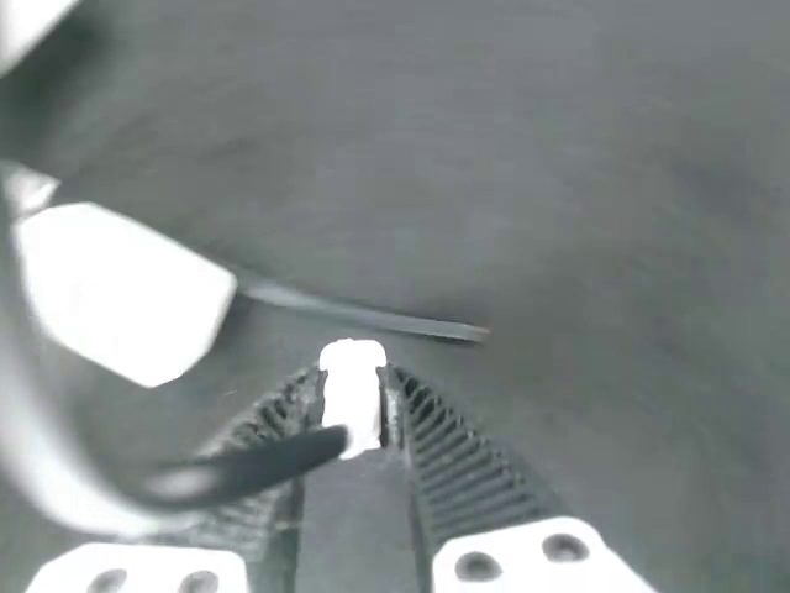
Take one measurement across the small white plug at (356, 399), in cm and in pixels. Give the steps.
Physical size ≈ 1.2 cm
Edge pixels: (324, 399), (380, 399)
Size in pixels = 380 - 324 = 56 px
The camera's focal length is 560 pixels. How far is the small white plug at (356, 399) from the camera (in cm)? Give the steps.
Distance = focal length × physical size / size in pixels = 560 × 1.2 / 56 = 12.0 cm
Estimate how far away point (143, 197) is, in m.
0.16
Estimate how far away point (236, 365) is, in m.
0.17
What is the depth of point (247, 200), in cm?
16.6
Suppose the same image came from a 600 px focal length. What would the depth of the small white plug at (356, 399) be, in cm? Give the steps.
Distance = focal length × physical size / size in pixels = 600 × 1.2 / 56 = 12.9 cm
